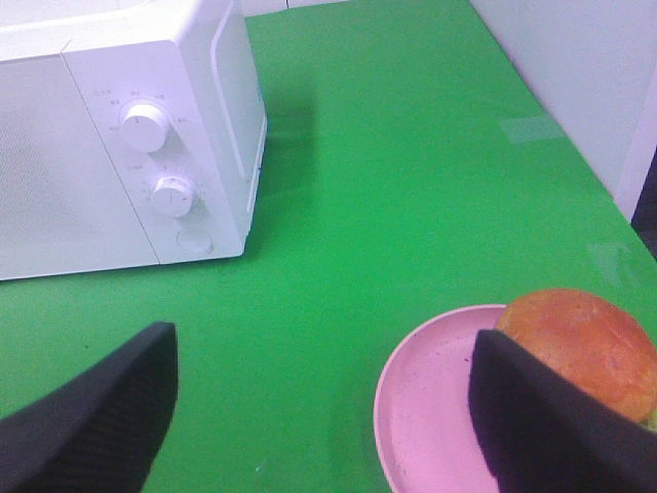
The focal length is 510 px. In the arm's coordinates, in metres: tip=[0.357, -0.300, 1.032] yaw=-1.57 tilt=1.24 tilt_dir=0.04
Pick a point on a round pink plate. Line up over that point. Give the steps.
Round pink plate: at (431, 406)
Going straight down, the gripper lands: below the picture
Offset right in the picture ≈ 0.053 m
Offset up in the picture ≈ 0.141 m
Picture right, in the arm's axes = (cos(yaw), sin(yaw)) = (cos(-1.57), sin(-1.57)) = (0.001, -1.000)
Picture up, in the arm's axes = (-sin(yaw), cos(yaw)) = (1.000, 0.001)
Move = offset right × picture right + offset up × picture up = 0.053 × (0.001, -1.000) + 0.141 × (1.000, 0.001) = (0.141, -0.053) m
Goal = tip + move = (0.357, -0.300) + (0.141, -0.053) = (0.498, -0.353) m
Length of the move = √(0.141² + (-0.053)²) = 0.151 m
Already lined up (within 0.02 m)? 0.151 ≥ 0.02, so no
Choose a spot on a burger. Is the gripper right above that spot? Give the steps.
Burger: at (582, 344)
Going straight down, the gripper lands: below the picture
Offset right in the picture ≈ 0.131 m
Offset up in the picture ≈ 0.108 m
Picture right, in the arm's axes = (cos(yaw), sin(yaw)) = (cos(-1.57), sin(-1.57)) = (0.001, -1.000)
Picture up, in the arm's axes = (-sin(yaw), cos(yaw)) = (1.000, 0.001)
Move = offset right × picture right + offset up × picture up = 0.131 × (0.001, -1.000) + 0.108 × (1.000, 0.001) = (0.108, -0.131) m
Goal = tip + move = (0.357, -0.300) + (0.108, -0.131) = (0.465, -0.431) m
Length of the move = √(0.108² + (-0.131)²) = 0.170 m
Lined up (within 0.02 m)? 0.170 ≥ 0.02, so no
